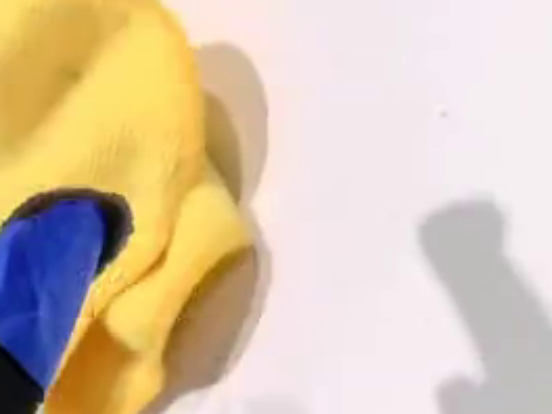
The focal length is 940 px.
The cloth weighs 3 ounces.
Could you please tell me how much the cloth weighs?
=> 3 ounces
Let me know the depth of the towel at [59, 57]. Use a full sentence.
=> The towel at [59, 57] lies at roughly 292 mm from the camera.
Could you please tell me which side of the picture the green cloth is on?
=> The cloth is yellow, on the left.
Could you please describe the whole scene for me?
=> A crumpled yellow cloth fills much of the left side, with a blue gripper finger with a dark edge pressed against it at the lower left. The rest of the view is a plain, pale surface. Soft grey shadows fall beside the cloth and at the lower right.
Find the real distance, not the image one, between the towel at [59, 57] and the spot at pixel [527, 145]. Use a full sentence.
=> The towel at [59, 57] and the spot at pixel [527, 145] sit about 157 mm from each other.
Find the depth of the spot at pixel [527, 145]. Use a full sentence.
=> The distance from the camera to the spot at pixel [527, 145] comes out to 195 mm.
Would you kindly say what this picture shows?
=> A yellow cloth with a blue, dark-edged gripper finger against it, in front of a plain white surface.
Please tell me the depth of the spot at pixel [220, 187] as seen from the camera. Use a full sentence.
=> The range from the camera to the spot at pixel [220, 187] is 258 mm.
